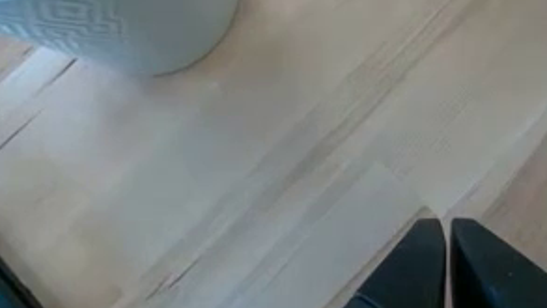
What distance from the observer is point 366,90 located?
12.52 inches

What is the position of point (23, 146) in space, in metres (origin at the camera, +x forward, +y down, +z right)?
(0.356, -0.004, -0.130)

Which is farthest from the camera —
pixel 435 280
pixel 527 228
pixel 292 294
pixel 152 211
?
pixel 152 211

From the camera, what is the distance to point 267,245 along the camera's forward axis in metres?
0.316

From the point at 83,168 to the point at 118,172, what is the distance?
2.0 cm

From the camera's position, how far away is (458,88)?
30.7 cm

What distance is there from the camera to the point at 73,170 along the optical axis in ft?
1.138

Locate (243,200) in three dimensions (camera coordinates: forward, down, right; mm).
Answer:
(323, 24, -14)

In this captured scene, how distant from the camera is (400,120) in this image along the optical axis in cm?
31.1

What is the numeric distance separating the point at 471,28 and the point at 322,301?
163 millimetres

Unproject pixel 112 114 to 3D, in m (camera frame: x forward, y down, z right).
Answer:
(0.348, -0.021, -0.083)

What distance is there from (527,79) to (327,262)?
141 mm

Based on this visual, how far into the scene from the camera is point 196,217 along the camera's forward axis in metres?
0.327

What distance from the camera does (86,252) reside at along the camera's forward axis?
0.337 meters

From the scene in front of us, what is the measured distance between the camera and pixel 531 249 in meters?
0.285

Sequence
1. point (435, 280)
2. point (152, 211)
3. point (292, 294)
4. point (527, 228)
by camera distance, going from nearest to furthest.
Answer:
point (435, 280) → point (527, 228) → point (292, 294) → point (152, 211)

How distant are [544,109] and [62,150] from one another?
0.841 ft

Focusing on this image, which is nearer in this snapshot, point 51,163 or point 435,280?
point 435,280

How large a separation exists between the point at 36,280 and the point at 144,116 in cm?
10.0

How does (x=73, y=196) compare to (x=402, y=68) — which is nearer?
(x=402, y=68)

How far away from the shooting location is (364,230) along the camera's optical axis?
0.306 metres

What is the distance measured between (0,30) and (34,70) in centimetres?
12.9
